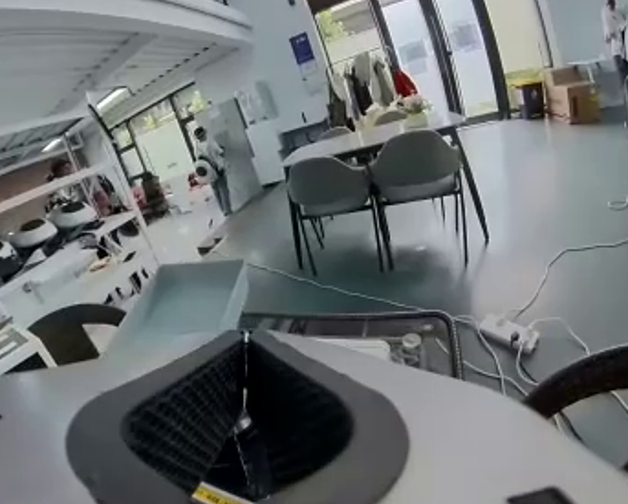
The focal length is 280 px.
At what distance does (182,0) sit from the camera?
2029 millimetres

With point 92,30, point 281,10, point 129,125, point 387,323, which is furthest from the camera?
point 129,125

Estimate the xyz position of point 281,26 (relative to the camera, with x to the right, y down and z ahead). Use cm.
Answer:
(-36.1, -361.4, 356.8)

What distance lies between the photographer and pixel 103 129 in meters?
1.500

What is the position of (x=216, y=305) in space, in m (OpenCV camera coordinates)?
(-0.124, 0.073, 0.351)

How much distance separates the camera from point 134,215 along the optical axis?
1811 mm

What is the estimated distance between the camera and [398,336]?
527 mm

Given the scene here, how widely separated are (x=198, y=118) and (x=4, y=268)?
4158 mm

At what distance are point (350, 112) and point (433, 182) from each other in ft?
10.264

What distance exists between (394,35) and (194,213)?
4.604 metres

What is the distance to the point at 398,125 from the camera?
1.834 metres

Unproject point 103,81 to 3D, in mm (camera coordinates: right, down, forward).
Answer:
(-2917, -2368, 2681)

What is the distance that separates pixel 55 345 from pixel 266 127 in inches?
165.81

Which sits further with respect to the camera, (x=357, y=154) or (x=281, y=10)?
(x=281, y=10)

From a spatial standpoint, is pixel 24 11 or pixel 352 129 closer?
pixel 24 11

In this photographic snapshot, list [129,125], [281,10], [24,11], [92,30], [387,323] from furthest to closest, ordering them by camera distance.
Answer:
[129,125]
[281,10]
[92,30]
[24,11]
[387,323]

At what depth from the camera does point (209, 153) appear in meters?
4.147

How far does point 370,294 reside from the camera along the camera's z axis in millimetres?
1647

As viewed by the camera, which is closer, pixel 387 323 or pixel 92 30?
pixel 387 323

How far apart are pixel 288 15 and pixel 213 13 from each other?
1.411m

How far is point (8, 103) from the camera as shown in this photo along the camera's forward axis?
1.914 m

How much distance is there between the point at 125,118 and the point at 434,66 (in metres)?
6.394

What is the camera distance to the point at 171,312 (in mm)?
352
